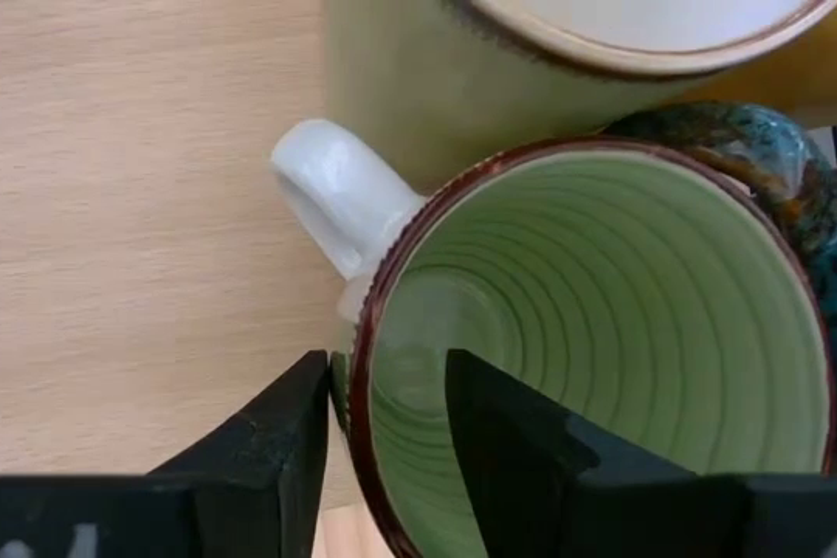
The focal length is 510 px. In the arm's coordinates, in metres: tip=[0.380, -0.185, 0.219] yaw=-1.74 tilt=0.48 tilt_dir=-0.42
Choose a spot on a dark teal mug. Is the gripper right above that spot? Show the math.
Dark teal mug: at (783, 171)
Where the gripper would land: (348, 352)
Gap right in the image ~ 0.070 m
Gap up in the image ~ 0.037 m
Image right, in the arm's axes = (cos(yaw), sin(yaw)) = (cos(-1.74), sin(-1.74)) = (-0.168, -0.986)
Image up, in the arm's axes = (-sin(yaw), cos(yaw)) = (0.986, -0.168)
Move = gap right * image right + gap up * image up = 0.070 * (-0.168, -0.986) + 0.037 * (0.986, -0.168) = (0.025, -0.075) m
Goal = tip + move = (0.380, -0.185) + (0.025, -0.075) = (0.405, -0.260) m
Length of the move = sqrt(0.025**2 + (-0.075)**2) = 0.079 m
Lined up (within 0.02 m)? 0.079 >= 0.02, so no
